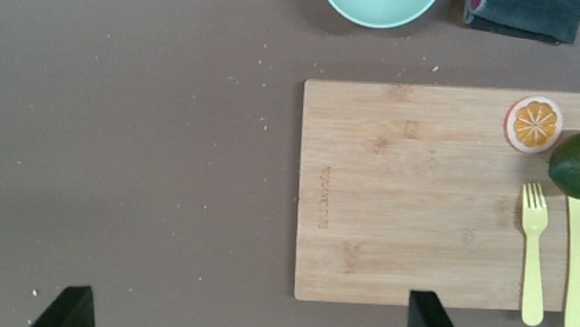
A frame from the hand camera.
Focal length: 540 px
<question>Which way across the photo must the cutting board at pixel (408, 203) be dragged so that it reaches the orange slice? Answer right or left.</question>
<answer>right</answer>
<question>Vertically in the frame, which direction is the cutting board at pixel (408, 203) from the orange slice: down or up?</question>
<answer>down</answer>
<question>Is the orange slice narrow enough for a 0.1 m grip?</question>
<answer>yes</answer>
